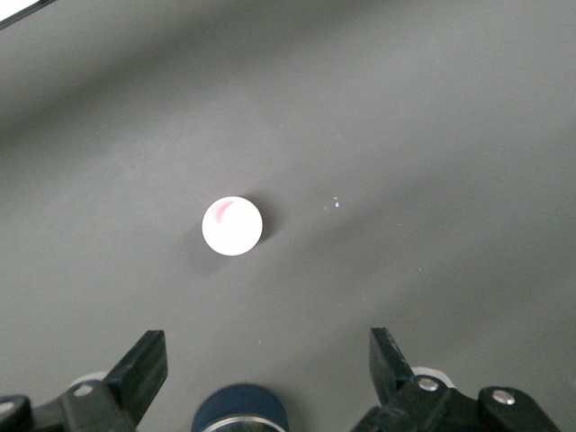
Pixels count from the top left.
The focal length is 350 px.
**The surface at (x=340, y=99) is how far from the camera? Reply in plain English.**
The surface at (x=340, y=99) has a depth from the camera of 20.8 inches.

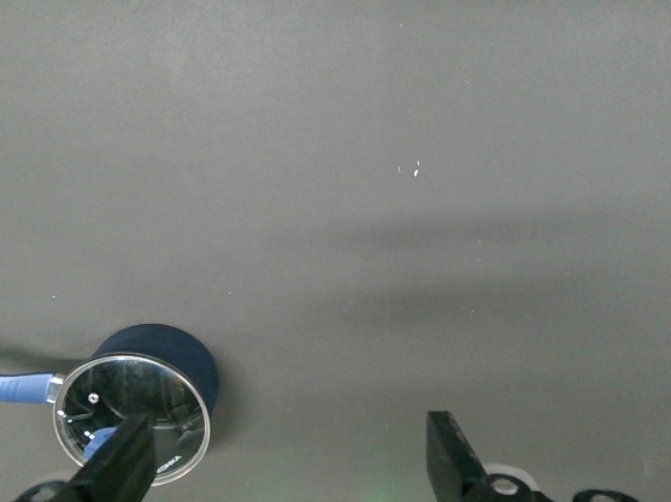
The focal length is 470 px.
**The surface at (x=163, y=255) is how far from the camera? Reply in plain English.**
The surface at (x=163, y=255) has a depth from the camera of 21.1 inches.

